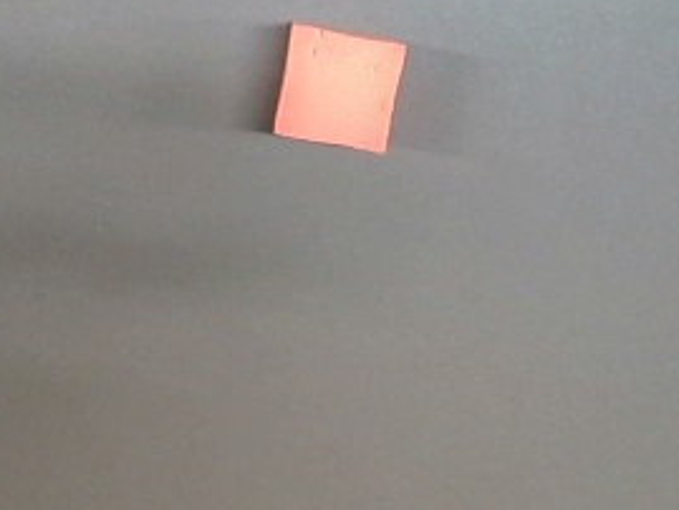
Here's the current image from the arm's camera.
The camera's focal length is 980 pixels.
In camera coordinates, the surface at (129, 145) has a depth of 0.589m.
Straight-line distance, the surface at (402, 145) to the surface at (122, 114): 0.171m.
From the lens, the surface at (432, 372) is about 0.635m away.
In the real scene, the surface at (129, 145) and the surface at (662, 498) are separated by 0.416m, point to point.
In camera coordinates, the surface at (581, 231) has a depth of 0.613m.
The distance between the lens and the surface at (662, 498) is 0.664m.
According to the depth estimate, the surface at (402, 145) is 0.595m from the camera.
